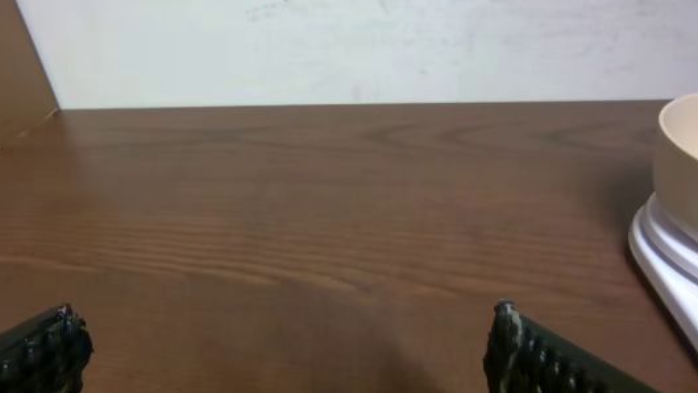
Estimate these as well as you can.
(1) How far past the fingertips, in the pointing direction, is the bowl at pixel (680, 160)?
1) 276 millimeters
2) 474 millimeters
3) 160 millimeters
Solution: 3) 160 millimeters
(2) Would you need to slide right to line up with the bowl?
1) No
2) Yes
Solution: 2) Yes
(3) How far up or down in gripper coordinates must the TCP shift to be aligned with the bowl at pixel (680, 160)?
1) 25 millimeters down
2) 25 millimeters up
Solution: 1) 25 millimeters down
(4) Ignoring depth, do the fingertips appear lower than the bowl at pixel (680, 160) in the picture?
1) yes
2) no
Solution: 1) yes
